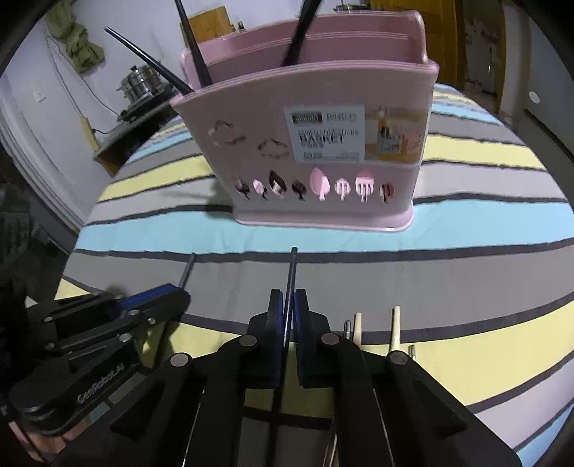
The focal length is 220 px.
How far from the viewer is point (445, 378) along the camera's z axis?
0.262 ft

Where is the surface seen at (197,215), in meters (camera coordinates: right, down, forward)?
(-0.083, -0.024, 0.196)

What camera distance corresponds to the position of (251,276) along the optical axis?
5.81 inches

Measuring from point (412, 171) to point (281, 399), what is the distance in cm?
14.5

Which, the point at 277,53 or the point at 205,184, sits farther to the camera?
the point at 205,184

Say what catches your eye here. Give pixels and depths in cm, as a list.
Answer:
- basket (315,151): 11.0 cm

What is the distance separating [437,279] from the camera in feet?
0.37

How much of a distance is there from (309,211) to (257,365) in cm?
10.8

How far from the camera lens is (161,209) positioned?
219 mm

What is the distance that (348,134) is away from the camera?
96mm

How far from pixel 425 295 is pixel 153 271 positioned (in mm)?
212

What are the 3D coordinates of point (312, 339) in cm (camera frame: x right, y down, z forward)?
(1.1, 3.9, 8.1)

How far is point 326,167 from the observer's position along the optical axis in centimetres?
11.8

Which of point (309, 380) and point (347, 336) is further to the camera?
point (347, 336)

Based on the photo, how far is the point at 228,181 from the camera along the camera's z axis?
150 millimetres

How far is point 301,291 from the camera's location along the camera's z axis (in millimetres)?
116

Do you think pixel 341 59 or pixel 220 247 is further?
pixel 220 247

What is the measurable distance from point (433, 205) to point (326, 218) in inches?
3.42
